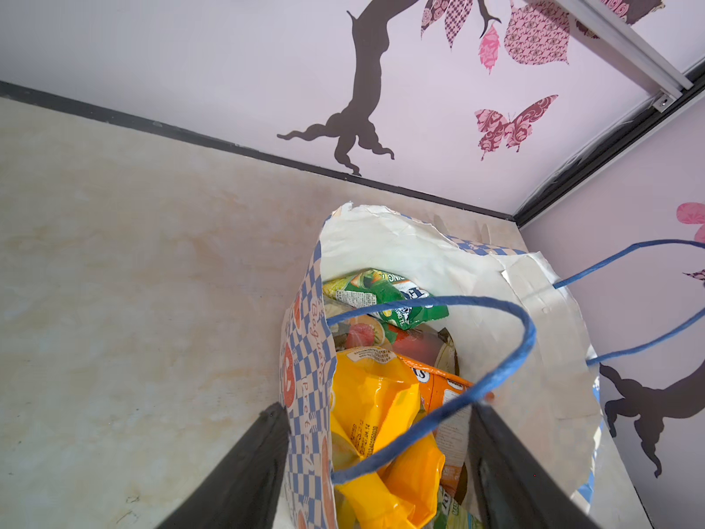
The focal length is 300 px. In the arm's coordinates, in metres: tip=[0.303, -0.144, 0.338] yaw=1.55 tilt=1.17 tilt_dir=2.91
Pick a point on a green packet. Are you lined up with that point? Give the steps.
Green packet: at (372, 287)
Spot straight below the gripper: (247, 472)
Offset right in the picture: about 0.084 m
Offset up in the picture: about 0.167 m
Picture right, in the arm's axes = (cos(yaw), sin(yaw)) = (cos(1.55), sin(1.55)) = (0.021, 1.000)
Picture up, in the arm's axes = (-sin(yaw), cos(yaw)) = (-1.000, 0.021)
Move = offset right * picture right + offset up * picture up = 0.084 * (0.021, 1.000) + 0.167 * (-1.000, 0.021) = (-0.165, 0.088) m
Target = tip + move = (0.303, -0.144) + (-0.165, 0.088) = (0.138, -0.056) m
Length of the move = sqrt((-0.165)^2 + 0.088^2) = 0.187 m
Lined up (within 0.02 m)? 0.187 >= 0.02, so no
